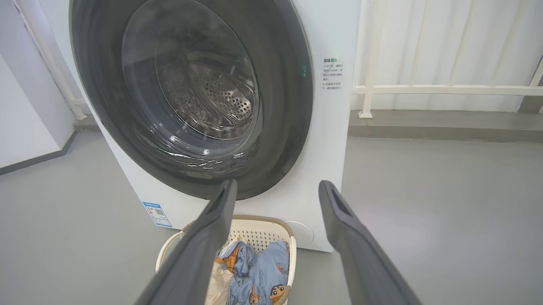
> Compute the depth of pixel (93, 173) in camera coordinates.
1.021 metres
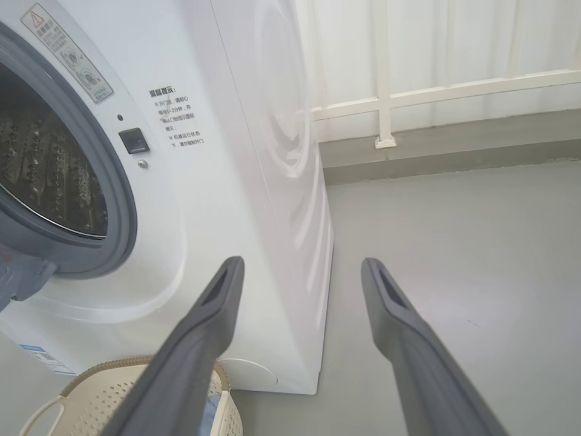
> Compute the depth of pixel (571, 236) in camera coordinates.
0.619 metres
